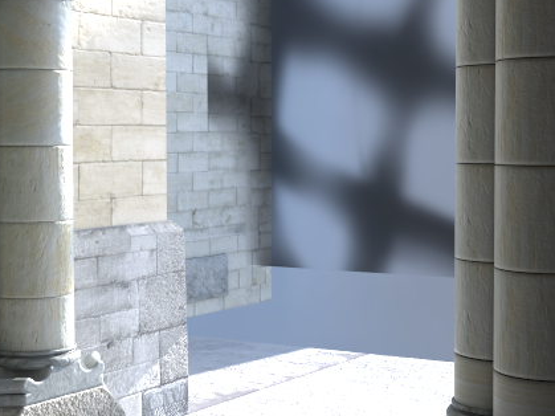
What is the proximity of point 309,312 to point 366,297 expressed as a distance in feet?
1.86

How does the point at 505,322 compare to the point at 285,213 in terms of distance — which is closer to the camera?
the point at 505,322

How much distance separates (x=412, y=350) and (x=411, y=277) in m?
0.59

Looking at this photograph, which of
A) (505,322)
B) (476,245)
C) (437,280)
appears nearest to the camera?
(505,322)

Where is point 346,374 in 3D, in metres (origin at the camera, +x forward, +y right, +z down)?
(5.60, 0.33, 0.79)

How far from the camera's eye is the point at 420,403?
4.97 m

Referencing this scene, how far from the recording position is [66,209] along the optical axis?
363cm

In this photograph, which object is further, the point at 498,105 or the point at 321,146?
the point at 321,146

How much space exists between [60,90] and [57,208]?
359 millimetres

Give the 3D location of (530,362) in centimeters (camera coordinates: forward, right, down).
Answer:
(253, 55, 33)

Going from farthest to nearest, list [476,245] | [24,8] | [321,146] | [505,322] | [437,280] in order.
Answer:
1. [437,280]
2. [321,146]
3. [24,8]
4. [476,245]
5. [505,322]

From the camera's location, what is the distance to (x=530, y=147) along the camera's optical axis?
8.24ft

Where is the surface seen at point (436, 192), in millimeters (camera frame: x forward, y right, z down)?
(4694, 638, -61)

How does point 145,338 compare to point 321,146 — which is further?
point 321,146

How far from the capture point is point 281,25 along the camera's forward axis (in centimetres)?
504

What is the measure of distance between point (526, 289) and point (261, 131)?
270 centimetres

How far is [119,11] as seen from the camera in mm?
4422

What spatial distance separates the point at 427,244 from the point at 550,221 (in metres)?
2.23

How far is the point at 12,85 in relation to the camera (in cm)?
353

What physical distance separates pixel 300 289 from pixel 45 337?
21.3ft

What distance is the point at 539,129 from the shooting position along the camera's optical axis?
98.4 inches

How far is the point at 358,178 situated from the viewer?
4.88 m

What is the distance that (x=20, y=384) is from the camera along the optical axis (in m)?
3.47
